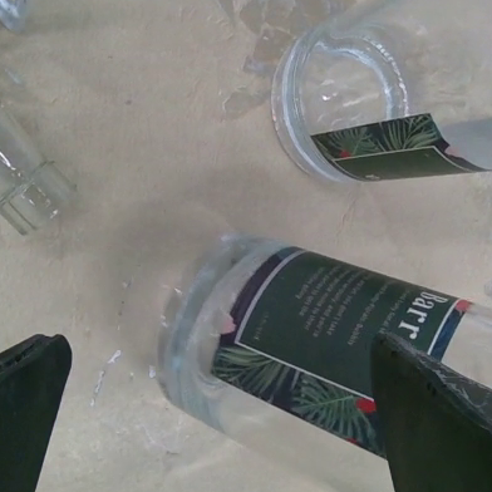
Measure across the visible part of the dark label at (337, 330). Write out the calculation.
Actual size ≈ 6.7 cm
Edges: (298, 416), (366, 270)
Size in the image = √((366 − 298)² + (416 − 270)²) = 161 px
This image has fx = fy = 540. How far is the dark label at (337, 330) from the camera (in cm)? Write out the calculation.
Depth = focal length × actual size ÷ size in the image = 540 × 6.7 ÷ 161 = 22.5 cm
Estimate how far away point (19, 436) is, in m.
0.118
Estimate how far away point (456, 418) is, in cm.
9.1
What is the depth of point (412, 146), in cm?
22.9
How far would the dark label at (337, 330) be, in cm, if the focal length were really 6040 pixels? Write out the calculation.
Depth = focal length × actual size ÷ size in the image = 6040 × 6.7 ÷ 161 = 251.4 cm
